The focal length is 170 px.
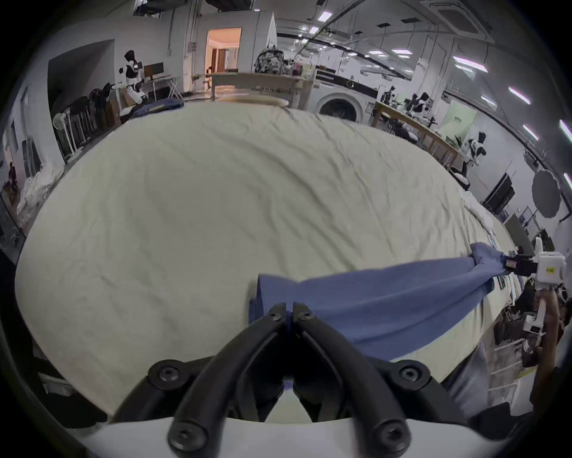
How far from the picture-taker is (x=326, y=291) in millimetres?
177

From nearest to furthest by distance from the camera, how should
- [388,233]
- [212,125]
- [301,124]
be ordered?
[388,233] < [212,125] < [301,124]

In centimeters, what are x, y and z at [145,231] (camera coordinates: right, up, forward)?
(-20.5, -0.3, 19.2)

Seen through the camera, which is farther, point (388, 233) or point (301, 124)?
point (301, 124)

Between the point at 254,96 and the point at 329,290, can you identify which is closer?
the point at 329,290

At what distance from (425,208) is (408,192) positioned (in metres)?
0.069

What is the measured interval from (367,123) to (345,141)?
3.741ft

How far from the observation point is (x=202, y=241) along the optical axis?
8.12 inches

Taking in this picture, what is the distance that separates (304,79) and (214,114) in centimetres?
100.6

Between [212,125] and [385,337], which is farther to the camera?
[212,125]

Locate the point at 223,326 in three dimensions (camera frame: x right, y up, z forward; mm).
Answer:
(-65, -102, 152)

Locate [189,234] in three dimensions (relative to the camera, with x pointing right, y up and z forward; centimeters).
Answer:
(-13.1, -0.7, 20.7)

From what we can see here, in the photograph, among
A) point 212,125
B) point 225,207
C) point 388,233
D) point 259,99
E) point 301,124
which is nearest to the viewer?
point 225,207

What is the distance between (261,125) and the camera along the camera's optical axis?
19.28 inches

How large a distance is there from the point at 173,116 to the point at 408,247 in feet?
2.867

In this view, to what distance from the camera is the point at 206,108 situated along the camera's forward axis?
573 mm

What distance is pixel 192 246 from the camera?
0.651 feet

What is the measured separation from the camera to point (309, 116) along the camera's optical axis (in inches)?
26.93

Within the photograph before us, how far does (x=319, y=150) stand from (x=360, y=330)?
430 mm

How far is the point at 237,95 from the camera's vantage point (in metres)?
1.466

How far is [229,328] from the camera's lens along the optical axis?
0.499 feet

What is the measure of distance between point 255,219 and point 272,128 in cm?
39.2

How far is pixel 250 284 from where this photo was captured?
188 millimetres
